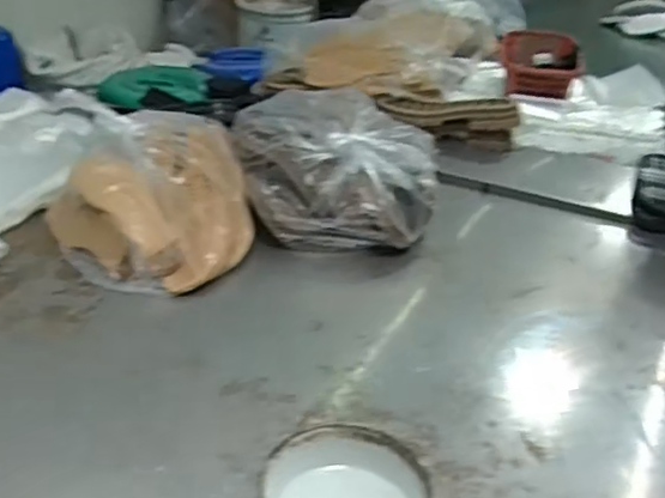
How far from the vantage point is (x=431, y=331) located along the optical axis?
3.059ft

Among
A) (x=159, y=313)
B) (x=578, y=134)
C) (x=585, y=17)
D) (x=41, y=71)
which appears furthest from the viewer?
(x=585, y=17)

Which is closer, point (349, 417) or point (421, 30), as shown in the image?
point (349, 417)

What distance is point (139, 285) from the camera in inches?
38.81

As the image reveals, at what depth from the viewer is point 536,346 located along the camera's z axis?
2.960ft

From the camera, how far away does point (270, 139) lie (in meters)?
1.118

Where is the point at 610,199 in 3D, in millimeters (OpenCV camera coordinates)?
(404, -72, 1110)

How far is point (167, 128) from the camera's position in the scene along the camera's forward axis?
117.6 cm

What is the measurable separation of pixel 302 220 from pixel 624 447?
0.503 metres

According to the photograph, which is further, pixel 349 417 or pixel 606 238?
pixel 606 238

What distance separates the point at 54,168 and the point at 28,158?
2.07 inches

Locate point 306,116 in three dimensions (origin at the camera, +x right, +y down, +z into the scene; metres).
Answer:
(-0.038, -0.189, 1.078)

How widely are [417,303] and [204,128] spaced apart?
0.431m

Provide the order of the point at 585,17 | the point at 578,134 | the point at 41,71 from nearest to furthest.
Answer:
the point at 578,134
the point at 41,71
the point at 585,17

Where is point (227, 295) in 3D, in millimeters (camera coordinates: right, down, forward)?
(-138, 60, 985)

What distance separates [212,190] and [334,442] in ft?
1.590

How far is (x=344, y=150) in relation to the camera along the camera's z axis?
1.070 meters

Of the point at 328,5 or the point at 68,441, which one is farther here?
the point at 328,5

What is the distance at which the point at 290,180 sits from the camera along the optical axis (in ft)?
3.492

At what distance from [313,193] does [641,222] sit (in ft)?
1.558

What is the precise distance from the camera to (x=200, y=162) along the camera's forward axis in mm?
1111

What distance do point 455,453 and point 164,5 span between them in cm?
198.0

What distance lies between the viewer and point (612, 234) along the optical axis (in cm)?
110.6
